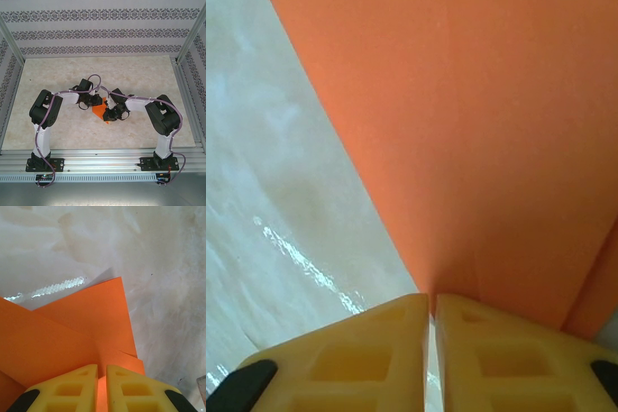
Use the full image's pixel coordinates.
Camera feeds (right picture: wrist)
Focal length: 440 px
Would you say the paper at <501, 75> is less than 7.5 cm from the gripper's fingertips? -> yes
